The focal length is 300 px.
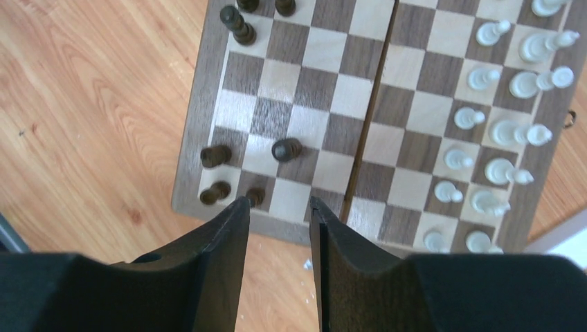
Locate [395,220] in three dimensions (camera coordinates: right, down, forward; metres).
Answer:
(0.085, 0.046, 0.243)

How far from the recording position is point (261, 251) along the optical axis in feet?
0.929

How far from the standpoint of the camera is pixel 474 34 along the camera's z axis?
0.728 feet

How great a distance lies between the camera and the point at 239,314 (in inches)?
11.52

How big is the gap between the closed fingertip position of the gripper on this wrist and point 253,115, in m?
0.114

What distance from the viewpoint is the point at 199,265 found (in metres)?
0.070

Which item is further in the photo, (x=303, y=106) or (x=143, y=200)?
(x=143, y=200)

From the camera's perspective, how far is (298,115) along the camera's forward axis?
0.240 m

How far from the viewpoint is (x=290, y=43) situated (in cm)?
23.4

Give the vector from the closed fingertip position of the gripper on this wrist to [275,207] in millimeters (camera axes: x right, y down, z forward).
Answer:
(-7, 16, 101)

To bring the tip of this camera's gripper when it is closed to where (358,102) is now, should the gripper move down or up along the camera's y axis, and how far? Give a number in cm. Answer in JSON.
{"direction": "up", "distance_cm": 6.8}

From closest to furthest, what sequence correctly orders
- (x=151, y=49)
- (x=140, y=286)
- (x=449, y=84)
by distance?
(x=140, y=286), (x=449, y=84), (x=151, y=49)

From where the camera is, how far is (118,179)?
0.287 metres

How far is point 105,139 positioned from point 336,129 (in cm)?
21.8

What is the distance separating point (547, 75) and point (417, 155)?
96 mm

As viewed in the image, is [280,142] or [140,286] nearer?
[140,286]

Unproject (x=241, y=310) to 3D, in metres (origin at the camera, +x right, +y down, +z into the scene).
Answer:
(-0.049, 0.144, 0.292)

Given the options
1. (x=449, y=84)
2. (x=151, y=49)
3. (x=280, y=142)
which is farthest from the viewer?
(x=151, y=49)

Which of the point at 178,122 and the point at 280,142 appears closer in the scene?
the point at 280,142

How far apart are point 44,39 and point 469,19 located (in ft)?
1.211

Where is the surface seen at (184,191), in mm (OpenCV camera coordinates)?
(-92, 23, 257)

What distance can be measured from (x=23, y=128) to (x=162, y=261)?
12.75 inches

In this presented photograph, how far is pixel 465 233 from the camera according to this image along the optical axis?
240 mm

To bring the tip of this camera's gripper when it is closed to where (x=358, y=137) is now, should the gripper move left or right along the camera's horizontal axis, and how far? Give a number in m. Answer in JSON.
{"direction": "right", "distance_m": 0.060}

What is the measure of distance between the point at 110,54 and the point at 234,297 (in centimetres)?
26.7

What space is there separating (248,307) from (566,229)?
28.8 cm

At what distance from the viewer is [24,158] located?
11.50 inches
